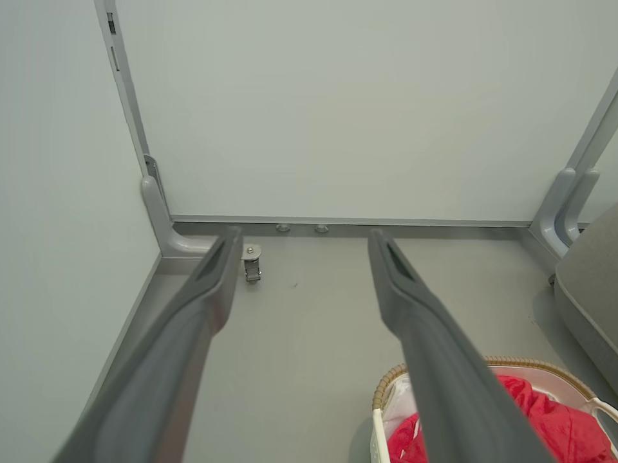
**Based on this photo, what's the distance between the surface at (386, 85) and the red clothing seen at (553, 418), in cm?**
About 52.9 cm apart.

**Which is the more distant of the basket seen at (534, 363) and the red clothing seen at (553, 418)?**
The basket, by depth.

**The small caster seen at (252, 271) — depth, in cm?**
I'd estimate 63.7 cm.

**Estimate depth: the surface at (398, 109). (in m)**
Estimated at 0.591 m.

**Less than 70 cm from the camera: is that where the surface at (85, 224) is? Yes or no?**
yes

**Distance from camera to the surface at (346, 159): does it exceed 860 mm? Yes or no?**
no

